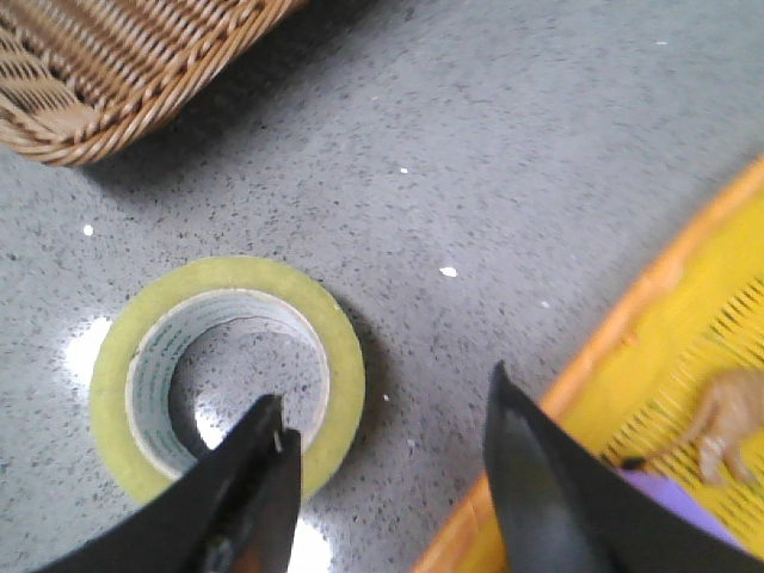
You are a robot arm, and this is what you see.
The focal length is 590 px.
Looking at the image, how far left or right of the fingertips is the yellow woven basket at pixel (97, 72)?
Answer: 0.15 m left
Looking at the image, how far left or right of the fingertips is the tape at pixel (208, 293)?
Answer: 0.08 m left
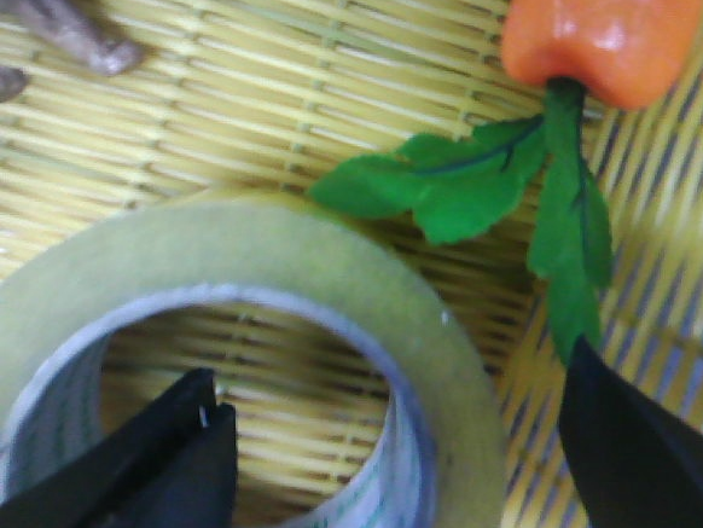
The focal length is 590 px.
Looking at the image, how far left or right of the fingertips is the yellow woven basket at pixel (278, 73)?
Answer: 0.03 m left
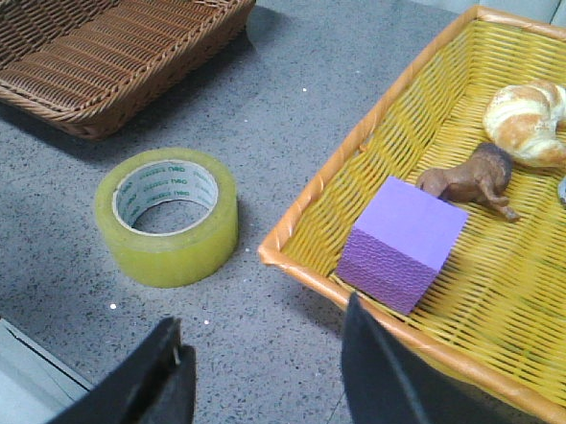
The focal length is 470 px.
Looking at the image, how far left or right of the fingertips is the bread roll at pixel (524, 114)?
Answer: 0.23 m right
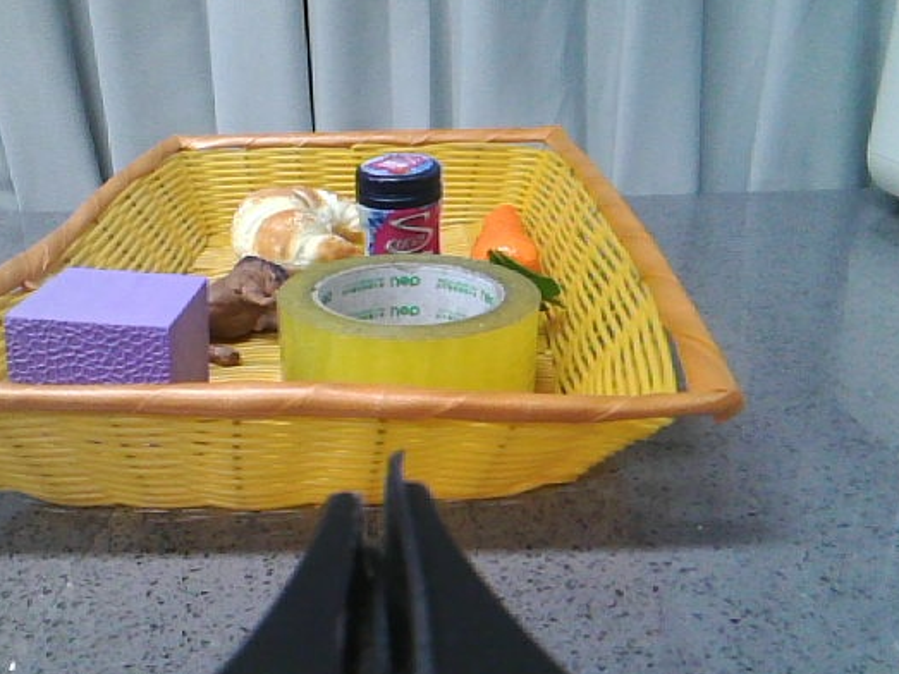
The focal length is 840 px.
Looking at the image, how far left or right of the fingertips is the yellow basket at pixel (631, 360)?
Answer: 0.10 m right
